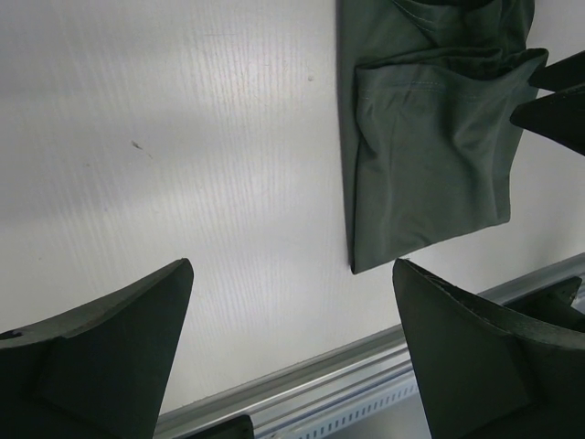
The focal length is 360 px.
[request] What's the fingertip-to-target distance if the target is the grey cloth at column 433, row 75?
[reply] About 240 mm.
